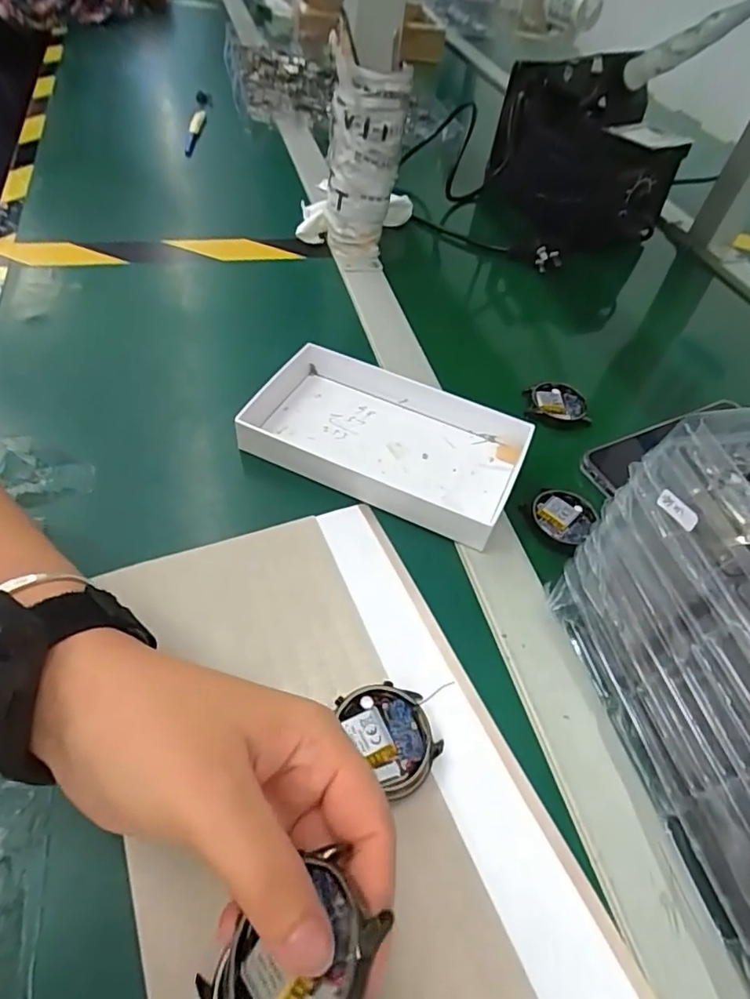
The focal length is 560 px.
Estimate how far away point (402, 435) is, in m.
0.358
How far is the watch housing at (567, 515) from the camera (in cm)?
37.1
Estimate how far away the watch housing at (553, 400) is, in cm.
44.5
